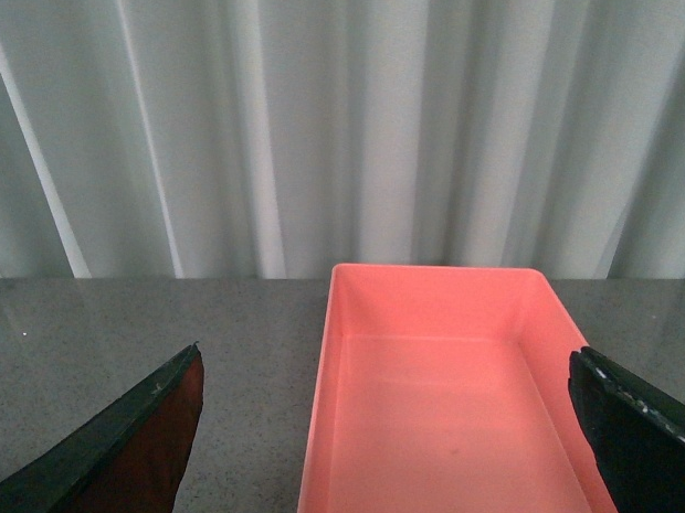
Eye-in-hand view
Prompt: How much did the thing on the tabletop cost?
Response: The photo gives no indication of its price, so I can't tell.

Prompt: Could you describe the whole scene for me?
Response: An empty, pinkish-red plastic bin sits on a speckled grey surface, to the right of centre. Pale grey curtains hang in folds behind it. Two dark gripper fingers reach in from the left and right edges.

Prompt: Give an estimate of the distance between the bin @ (431,399) and the surface at (219,481). Round it. Write numbers in words.
Response: twenty-two centimetres

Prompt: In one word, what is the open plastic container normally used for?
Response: Storage

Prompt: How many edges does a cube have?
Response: Twelve edges

